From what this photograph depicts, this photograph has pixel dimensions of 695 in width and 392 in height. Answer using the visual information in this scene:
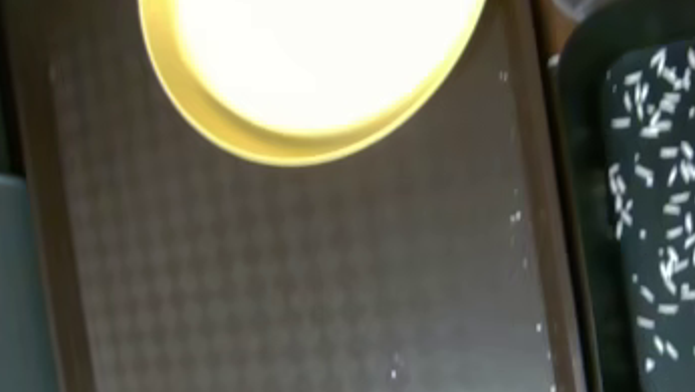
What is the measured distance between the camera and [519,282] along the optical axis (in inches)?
10.76

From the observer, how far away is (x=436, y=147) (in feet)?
0.956

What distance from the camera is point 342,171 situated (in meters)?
0.314

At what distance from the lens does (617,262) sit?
257 mm

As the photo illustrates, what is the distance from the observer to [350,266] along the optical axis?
311mm

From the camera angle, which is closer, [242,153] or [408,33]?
[408,33]

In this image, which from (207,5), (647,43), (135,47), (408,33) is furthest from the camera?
(135,47)

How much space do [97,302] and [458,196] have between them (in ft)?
0.756

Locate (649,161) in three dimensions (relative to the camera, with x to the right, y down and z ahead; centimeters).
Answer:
(11.9, -1.3, 25.3)

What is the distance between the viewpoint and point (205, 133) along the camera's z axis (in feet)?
1.064

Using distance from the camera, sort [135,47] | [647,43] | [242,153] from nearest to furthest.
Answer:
[647,43], [242,153], [135,47]

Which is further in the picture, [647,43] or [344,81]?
[344,81]

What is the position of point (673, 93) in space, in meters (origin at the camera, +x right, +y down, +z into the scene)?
(0.126, -0.039, 0.249)

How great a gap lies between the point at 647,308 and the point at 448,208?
0.092m

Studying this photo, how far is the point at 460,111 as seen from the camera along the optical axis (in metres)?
0.287

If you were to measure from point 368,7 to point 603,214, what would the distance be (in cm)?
13.8

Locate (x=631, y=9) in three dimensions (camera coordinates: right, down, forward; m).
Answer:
(0.109, -0.071, 0.252)

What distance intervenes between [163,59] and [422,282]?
172mm

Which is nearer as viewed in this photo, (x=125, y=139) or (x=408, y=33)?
(x=408, y=33)

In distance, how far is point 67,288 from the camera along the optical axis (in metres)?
0.395

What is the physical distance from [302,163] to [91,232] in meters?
0.160

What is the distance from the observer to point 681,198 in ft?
0.810

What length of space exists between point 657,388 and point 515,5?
0.166 metres
